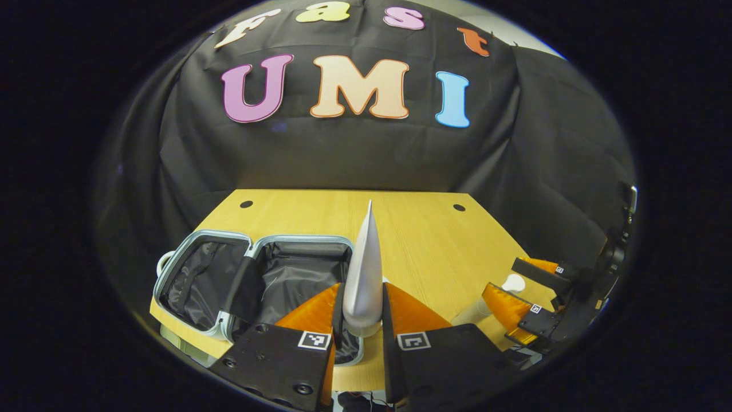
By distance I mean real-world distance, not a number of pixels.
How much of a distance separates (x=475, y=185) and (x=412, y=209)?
0.399 meters

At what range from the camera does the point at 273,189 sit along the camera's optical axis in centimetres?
71.6

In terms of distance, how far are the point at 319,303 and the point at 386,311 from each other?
0.042 m

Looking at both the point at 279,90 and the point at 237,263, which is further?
the point at 279,90

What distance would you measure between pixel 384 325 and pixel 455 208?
69.5cm

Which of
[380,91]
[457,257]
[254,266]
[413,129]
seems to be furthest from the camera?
[413,129]

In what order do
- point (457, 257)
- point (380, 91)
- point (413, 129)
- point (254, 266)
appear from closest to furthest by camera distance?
point (254, 266) < point (457, 257) < point (380, 91) < point (413, 129)

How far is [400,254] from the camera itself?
0.446 metres

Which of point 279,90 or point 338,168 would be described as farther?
point 338,168

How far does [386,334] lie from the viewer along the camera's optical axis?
6.9 centimetres

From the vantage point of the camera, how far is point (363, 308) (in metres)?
0.091

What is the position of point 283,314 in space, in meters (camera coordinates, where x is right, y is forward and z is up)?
(-0.154, 0.259, -0.228)

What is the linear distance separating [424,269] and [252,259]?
0.386m

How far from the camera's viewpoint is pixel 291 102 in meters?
0.492

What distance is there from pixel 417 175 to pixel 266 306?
733 mm

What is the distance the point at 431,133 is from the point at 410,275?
580 millimetres

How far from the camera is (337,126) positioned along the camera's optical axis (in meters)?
0.579

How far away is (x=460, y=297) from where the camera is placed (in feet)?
1.066

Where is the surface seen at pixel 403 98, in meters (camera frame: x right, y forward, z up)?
(0.133, 0.541, 0.434)

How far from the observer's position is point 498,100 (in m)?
0.522

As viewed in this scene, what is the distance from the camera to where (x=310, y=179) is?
2.314ft

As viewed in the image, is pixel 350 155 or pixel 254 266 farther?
pixel 350 155

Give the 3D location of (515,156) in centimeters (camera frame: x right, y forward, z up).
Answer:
(70.9, 62.3, 27.0)
